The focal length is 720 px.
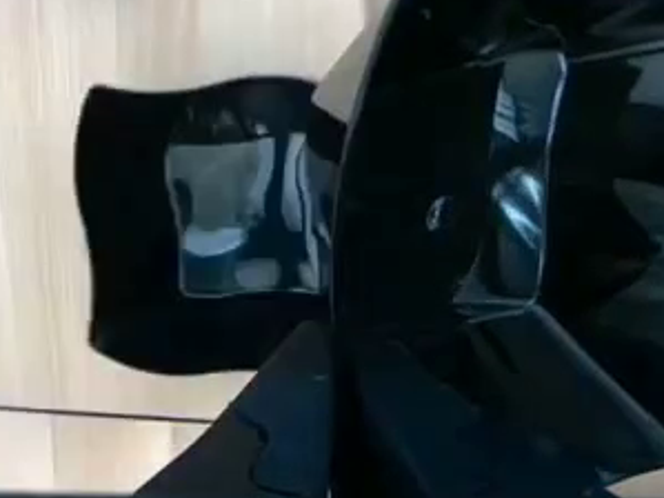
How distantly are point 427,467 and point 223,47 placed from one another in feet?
0.673

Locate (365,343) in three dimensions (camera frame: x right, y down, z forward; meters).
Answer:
(0.004, 0.012, 0.097)

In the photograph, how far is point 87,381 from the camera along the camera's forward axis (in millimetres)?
281

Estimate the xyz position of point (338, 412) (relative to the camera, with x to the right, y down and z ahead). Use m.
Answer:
(0.000, 0.019, 0.086)

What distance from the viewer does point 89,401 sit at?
28.3cm

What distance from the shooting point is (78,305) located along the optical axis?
278 millimetres

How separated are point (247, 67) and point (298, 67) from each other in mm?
18

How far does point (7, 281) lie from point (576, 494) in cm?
27.0

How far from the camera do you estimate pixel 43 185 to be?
0.272 meters

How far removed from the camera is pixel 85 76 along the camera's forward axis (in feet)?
0.841

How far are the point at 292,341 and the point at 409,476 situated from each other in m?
0.035

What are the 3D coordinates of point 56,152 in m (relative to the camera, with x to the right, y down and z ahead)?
(-0.107, -0.037, 0.268)

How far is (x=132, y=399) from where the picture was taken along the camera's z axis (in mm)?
278

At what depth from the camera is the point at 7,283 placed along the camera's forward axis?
0.931 ft

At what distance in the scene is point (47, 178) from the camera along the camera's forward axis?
271 millimetres

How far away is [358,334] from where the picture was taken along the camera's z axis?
10.2 centimetres
